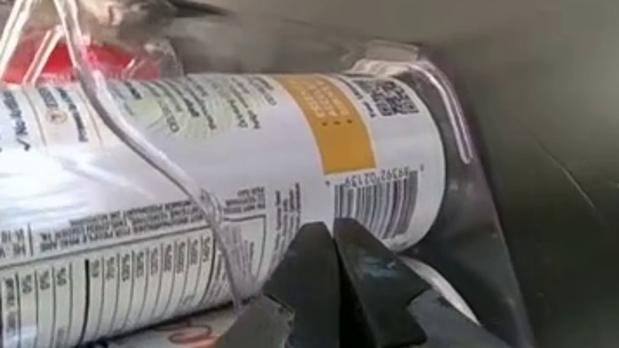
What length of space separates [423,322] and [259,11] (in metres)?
0.187

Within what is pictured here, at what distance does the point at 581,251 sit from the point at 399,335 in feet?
0.296

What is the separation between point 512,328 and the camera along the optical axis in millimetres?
156

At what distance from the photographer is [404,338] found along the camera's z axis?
0.065 metres

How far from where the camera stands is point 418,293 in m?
0.077

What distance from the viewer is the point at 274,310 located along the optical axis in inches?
2.75

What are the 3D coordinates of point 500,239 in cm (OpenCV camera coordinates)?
(5.0, 1.7, 15.5)

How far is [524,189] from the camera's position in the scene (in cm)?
14.8

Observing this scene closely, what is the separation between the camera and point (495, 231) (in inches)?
6.14

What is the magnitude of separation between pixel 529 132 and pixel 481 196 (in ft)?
0.076

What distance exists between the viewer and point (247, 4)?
0.239 m

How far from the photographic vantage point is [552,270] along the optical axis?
5.70 inches

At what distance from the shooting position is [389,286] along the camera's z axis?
0.078 meters

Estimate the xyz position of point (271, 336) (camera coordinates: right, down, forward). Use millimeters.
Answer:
(-4, 18, 64)

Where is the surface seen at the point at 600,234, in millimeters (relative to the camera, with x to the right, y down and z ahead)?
(66, 14, 135)
